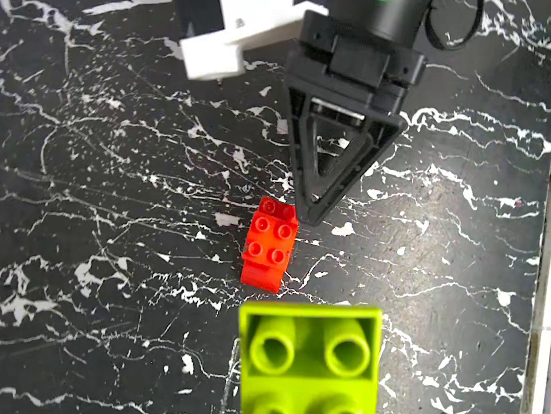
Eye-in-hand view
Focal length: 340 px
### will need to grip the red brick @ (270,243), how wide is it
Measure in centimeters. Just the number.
3.4

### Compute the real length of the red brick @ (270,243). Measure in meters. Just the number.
0.066

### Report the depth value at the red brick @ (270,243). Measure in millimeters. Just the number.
241

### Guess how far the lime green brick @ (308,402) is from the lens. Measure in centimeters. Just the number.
8.1

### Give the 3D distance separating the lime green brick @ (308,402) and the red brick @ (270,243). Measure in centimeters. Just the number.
16.8

